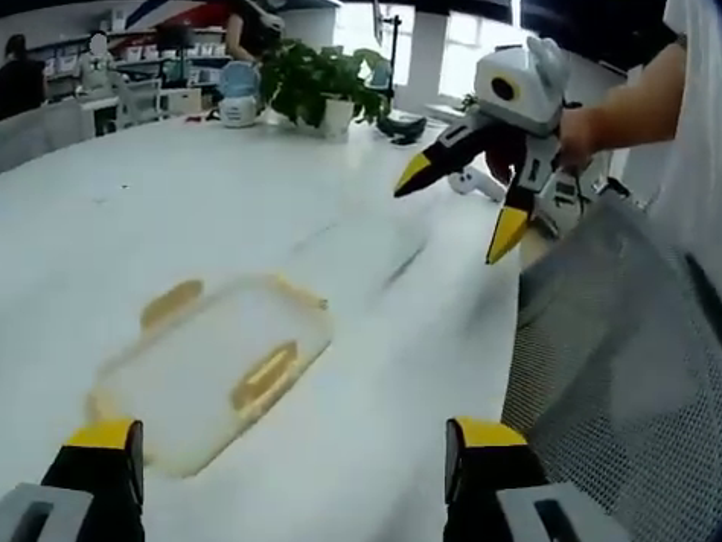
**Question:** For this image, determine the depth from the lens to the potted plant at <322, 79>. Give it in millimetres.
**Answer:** 711 millimeters

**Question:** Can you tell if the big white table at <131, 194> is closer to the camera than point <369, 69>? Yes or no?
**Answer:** yes

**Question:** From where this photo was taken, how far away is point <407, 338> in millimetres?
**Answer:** 265 millimeters

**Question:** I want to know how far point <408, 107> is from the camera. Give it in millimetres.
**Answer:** 4925 millimeters

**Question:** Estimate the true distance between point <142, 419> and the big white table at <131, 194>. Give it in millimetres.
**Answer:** 398 millimeters

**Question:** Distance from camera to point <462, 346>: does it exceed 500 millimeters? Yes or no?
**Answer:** no

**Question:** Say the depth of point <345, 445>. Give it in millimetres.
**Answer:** 178 millimeters

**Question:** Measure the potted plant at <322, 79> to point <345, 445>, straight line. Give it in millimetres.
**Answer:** 798 millimeters

